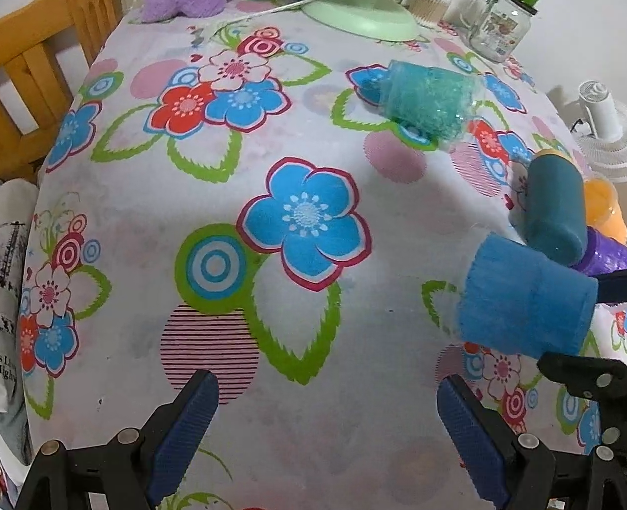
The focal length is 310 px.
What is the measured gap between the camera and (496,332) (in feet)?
0.437

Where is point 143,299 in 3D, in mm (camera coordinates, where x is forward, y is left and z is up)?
(162, 102, -24)

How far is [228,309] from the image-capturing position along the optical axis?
169mm

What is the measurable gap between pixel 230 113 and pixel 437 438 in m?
0.282

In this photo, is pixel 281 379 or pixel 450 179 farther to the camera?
pixel 450 179

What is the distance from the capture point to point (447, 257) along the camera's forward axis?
8.12 inches

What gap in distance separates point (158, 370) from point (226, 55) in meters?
0.293

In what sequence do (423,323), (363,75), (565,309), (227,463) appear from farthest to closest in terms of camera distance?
(363,75) → (423,323) → (227,463) → (565,309)

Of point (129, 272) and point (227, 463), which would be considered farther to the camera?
point (129, 272)

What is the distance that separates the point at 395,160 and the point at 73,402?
0.946 ft

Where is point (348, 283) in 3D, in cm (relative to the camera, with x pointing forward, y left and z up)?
(18.6, -2.1, -1.7)

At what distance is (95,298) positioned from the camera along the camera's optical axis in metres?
0.156

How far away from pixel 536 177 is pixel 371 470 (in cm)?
27.9

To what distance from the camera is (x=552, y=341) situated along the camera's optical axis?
4.37 inches

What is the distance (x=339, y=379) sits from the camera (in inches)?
6.42

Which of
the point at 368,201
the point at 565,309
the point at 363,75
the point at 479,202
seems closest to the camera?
the point at 565,309

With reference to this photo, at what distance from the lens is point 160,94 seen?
8.96 inches

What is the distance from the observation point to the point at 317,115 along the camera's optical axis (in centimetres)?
23.9

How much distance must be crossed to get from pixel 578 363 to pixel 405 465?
0.117 metres

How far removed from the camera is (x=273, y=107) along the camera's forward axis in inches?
9.29

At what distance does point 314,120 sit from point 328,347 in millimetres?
177

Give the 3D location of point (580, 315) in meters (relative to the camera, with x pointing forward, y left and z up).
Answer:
(0.103, -0.128, -0.025)

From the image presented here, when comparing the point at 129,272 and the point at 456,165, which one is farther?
the point at 456,165
